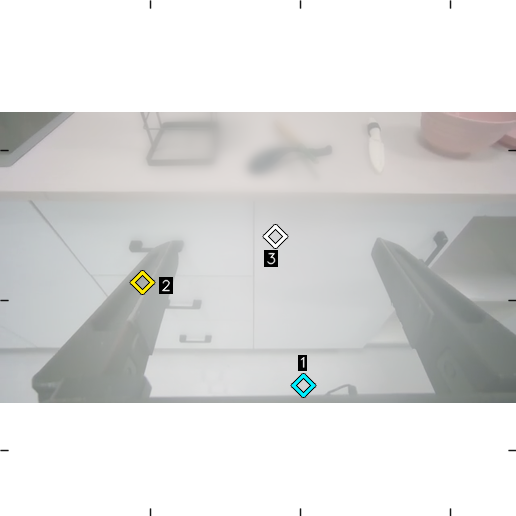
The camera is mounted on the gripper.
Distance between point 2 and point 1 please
It comes to 101.6 centimetres.
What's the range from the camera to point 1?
About 97.6 centimetres.
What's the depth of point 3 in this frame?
About 50.6 centimetres from the camera.
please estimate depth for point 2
I'd say 9.6 centimetres.
